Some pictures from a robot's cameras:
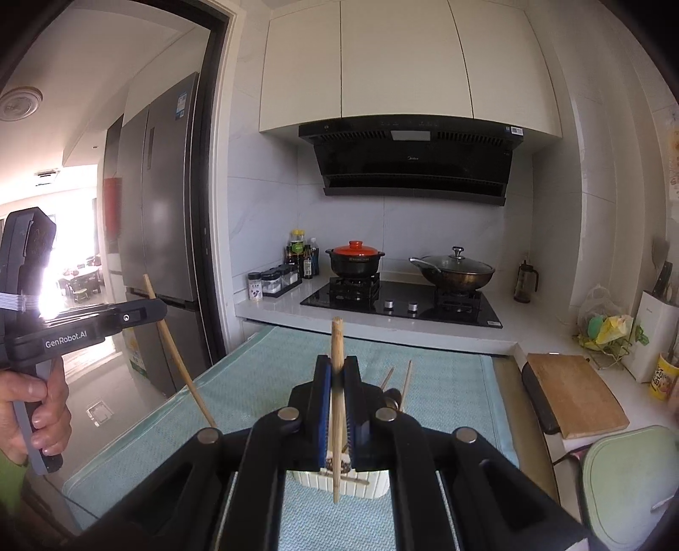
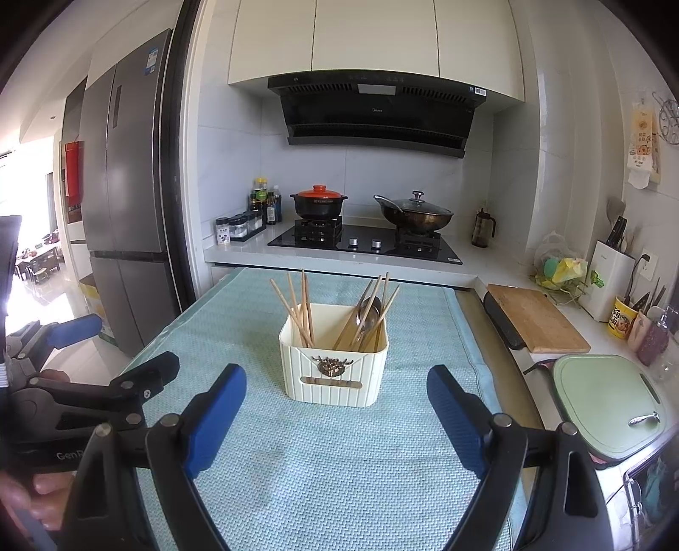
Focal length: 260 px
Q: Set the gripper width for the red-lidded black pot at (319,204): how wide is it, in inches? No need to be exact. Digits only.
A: 8
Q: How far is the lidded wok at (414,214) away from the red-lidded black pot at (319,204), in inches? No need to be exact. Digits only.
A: 15
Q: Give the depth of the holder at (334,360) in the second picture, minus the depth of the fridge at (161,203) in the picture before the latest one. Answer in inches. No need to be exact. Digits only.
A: -23
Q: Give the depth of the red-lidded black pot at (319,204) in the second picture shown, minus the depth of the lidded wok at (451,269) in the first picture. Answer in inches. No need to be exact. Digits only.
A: 7
